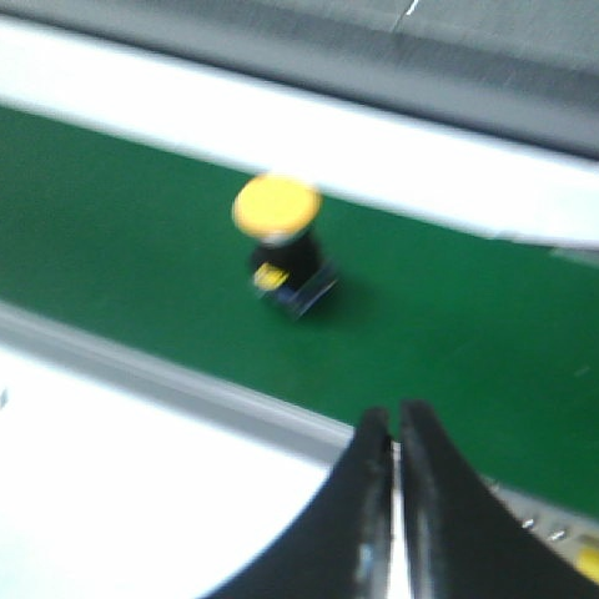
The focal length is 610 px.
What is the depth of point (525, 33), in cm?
45.2
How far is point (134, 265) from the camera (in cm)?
34.8
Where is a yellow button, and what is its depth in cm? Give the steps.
Position in the image: (273, 206)
Endpoints: (233, 206), (318, 206)
Span in the image = 318 - 233 = 85 px
Real span ~ 3.8 cm
Depth = focal length * real span / span in the image = 610 * 3.8 / 85 = 27.3 cm
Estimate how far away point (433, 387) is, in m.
0.31
